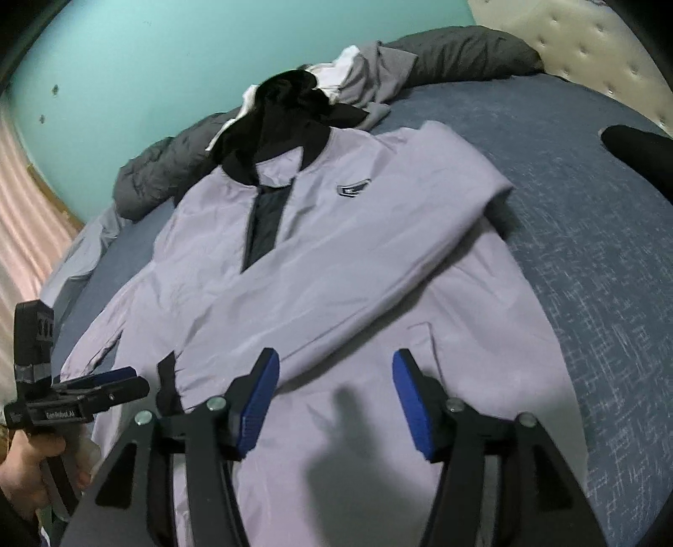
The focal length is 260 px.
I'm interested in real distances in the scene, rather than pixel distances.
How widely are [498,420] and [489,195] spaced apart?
17.0 cm

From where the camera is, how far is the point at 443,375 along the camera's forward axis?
0.144 meters

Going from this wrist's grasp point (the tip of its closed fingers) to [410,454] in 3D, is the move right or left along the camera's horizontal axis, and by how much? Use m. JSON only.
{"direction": "right", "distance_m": 0.040}

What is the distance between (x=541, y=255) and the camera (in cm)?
17.3

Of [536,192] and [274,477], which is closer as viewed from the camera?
[274,477]

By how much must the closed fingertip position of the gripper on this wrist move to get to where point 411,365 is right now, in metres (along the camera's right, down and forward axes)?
(0.030, -0.005, -0.029)

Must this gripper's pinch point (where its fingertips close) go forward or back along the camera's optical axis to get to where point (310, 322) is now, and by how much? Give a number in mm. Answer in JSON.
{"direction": "forward", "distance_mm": 68}

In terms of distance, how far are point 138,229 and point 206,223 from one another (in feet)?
2.230

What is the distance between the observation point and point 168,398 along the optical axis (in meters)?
0.204

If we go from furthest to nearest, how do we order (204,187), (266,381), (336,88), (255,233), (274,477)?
1. (336,88)
2. (204,187)
3. (255,233)
4. (274,477)
5. (266,381)

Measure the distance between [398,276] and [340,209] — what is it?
0.414 ft

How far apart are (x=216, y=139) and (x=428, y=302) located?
0.544 meters

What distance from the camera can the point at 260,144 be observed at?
458 mm

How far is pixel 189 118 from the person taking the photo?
36.11 inches

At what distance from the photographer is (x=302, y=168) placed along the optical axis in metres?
0.397

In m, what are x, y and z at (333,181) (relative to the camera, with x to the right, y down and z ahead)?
(-0.003, -0.143, 0.326)

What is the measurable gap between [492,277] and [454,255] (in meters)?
0.040

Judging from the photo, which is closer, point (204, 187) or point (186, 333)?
point (186, 333)

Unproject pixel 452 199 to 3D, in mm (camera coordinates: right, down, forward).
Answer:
(97, -75, 193)

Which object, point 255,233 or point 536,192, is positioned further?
point 255,233

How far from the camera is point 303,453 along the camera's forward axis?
0.140 meters

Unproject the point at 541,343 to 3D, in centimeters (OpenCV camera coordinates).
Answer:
(12.0, 3.3, 11.4)

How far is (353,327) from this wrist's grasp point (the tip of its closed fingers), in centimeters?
5.1

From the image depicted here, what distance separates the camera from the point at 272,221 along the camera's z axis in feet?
1.076

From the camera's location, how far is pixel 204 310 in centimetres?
26.9

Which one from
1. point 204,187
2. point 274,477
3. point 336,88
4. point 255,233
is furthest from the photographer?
point 336,88

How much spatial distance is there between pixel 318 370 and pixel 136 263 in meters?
0.651
